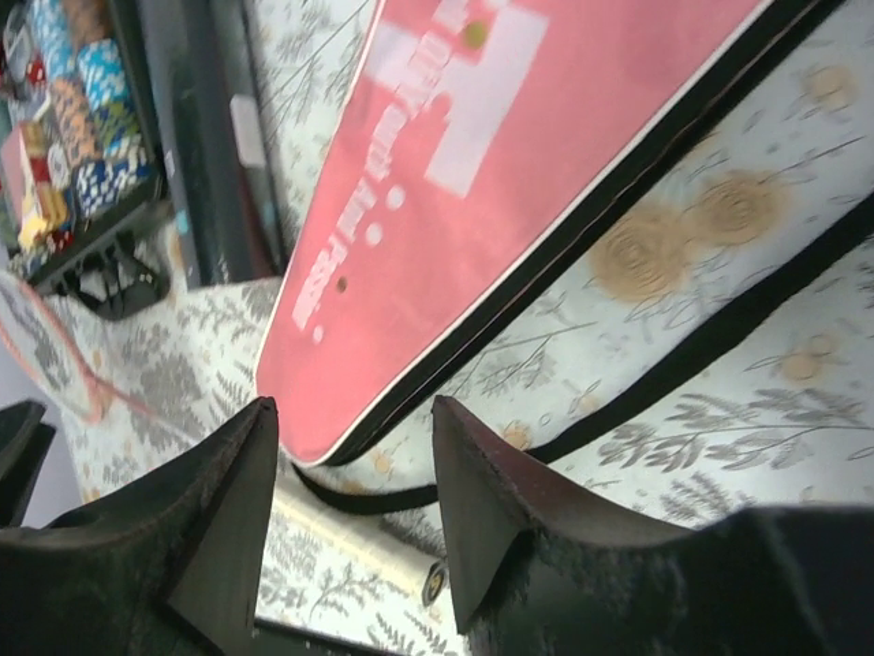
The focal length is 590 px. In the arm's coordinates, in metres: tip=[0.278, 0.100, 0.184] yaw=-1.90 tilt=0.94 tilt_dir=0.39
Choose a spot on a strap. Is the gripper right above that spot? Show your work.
Strap: at (743, 315)
Where the gripper would land: (609, 309)
Gap right in the image ≈ 0.054 m
Gap up in the image ≈ 0.004 m
Image right, in the arm's axes = (cos(yaw), sin(yaw)) = (cos(-1.90), sin(-1.90)) = (-0.323, -0.946)
Image up, in the arm's axes = (-sin(yaw), cos(yaw)) = (0.946, -0.323)
Move = gap right × image right + gap up × image up = 0.054 × (-0.323, -0.946) + 0.004 × (0.946, -0.323) = (-0.014, -0.052) m
Target = tip + move = (0.278, 0.100) + (-0.014, -0.052) = (0.264, 0.048) m
Distance to move = √((-0.014)² + (-0.052)²) = 0.054 m
Lined up (within 0.02 m)? 0.054 ≥ 0.02, so no
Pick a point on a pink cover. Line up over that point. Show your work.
Pink cover: at (514, 89)
Where the gripper would land: (609, 309)
Gap right in the image ≈ -0.037 m
Gap up in the image ≈ 0.097 m
Image right, in the arm's axes = (cos(yaw), sin(yaw)) = (cos(-1.90), sin(-1.90)) = (-0.323, -0.946)
Image up, in the arm's axes = (-sin(yaw), cos(yaw)) = (0.946, -0.323)
Move = gap right × image right + gap up × image up = -0.037 × (-0.323, -0.946) + 0.097 × (0.946, -0.323) = (0.104, 0.004) m
Target = tip + move = (0.278, 0.100) + (0.104, 0.004) = (0.382, 0.104) m
Distance to move = √(0.104² + 0.004²) = 0.104 m
Lined up before the move (within 0.02 m)? 0.104 ≥ 0.02, so no
